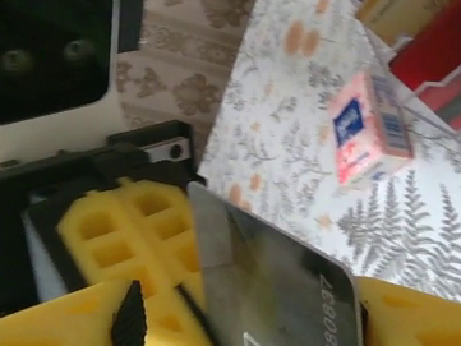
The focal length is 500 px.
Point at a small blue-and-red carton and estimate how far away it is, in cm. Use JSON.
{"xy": [368, 123], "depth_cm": 34.6}
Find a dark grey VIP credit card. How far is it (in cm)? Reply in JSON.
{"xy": [286, 309], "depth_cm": 8.2}
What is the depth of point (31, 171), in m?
0.156
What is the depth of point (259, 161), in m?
0.554
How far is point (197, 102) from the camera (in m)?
0.768
